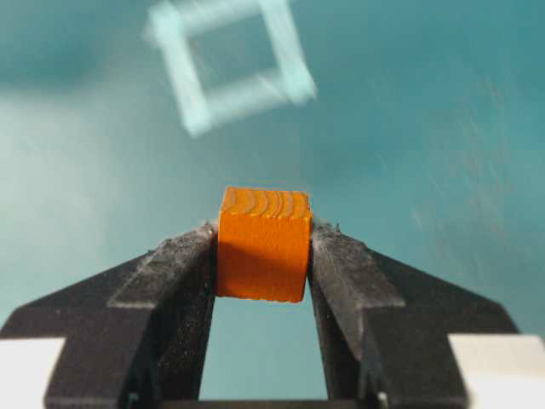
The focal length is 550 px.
Query: width of the block? In centimetres, please. Digits only.
Result: 2.2
